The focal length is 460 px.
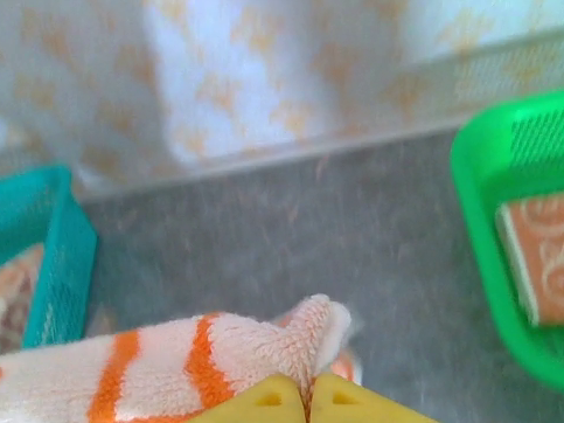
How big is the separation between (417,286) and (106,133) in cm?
44.2

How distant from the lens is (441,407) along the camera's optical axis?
38.3 centimetres

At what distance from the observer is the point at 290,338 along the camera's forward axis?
10.7cm

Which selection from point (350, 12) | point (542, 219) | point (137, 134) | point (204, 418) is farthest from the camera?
point (137, 134)

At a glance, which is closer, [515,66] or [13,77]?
[515,66]

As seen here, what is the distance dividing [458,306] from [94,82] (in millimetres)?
475

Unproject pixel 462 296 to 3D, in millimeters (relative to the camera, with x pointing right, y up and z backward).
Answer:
(176, -82, -429)

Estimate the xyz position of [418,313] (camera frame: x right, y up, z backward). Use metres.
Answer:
(0.133, -0.100, -0.434)

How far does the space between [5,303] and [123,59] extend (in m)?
0.297

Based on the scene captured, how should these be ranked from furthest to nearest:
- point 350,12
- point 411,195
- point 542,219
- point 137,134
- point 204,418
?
1. point 137,134
2. point 411,195
3. point 350,12
4. point 542,219
5. point 204,418

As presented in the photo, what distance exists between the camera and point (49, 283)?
1.555 ft

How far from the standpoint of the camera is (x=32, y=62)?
531mm

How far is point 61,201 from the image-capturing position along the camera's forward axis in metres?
0.528

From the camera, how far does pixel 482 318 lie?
0.412 m

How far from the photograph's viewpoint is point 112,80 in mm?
549

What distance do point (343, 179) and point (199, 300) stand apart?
222mm

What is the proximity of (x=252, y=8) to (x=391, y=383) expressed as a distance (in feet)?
1.281

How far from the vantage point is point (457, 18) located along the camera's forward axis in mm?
470

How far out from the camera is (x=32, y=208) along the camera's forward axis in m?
0.607

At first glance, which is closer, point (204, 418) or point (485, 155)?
point (204, 418)

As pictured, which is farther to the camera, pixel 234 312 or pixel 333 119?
pixel 333 119

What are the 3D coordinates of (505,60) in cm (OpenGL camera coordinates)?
(25.4, 17.2, -50.9)
